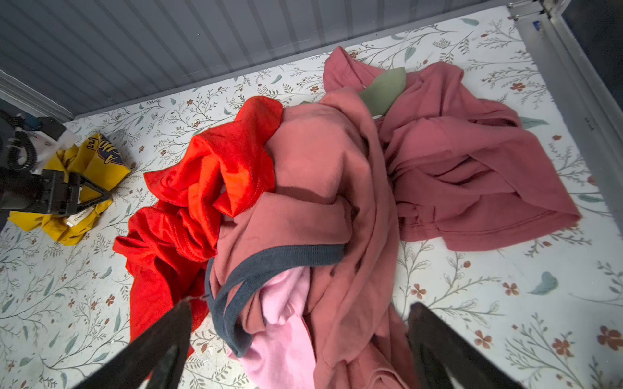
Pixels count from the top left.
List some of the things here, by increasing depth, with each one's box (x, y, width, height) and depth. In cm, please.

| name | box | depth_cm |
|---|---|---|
| mauve cloth | [210, 88, 207, 301] | 17.9 |
| light pink cloth | [239, 267, 77, 122] | 21.7 |
| mauve cloth | [324, 47, 257, 204] | 21.9 |
| red cloth | [113, 97, 170, 243] | 22.9 |
| olive green cloth | [359, 67, 47, 49] | 30.0 |

